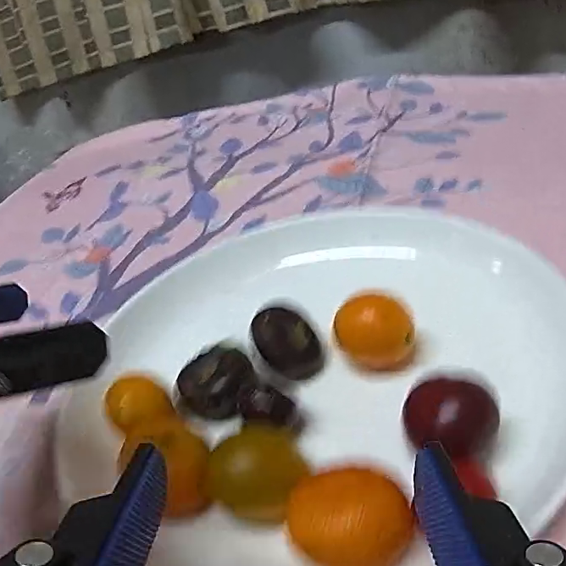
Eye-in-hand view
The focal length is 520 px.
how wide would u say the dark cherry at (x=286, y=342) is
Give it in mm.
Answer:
About 30 millimeters.
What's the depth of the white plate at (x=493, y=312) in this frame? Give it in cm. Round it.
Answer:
About 26 centimeters.
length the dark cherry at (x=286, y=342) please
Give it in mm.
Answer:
About 42 millimeters.
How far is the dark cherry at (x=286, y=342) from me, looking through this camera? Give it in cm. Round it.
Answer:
About 26 centimeters.
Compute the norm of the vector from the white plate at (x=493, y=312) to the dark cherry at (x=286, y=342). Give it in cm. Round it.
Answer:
About 11 centimeters.
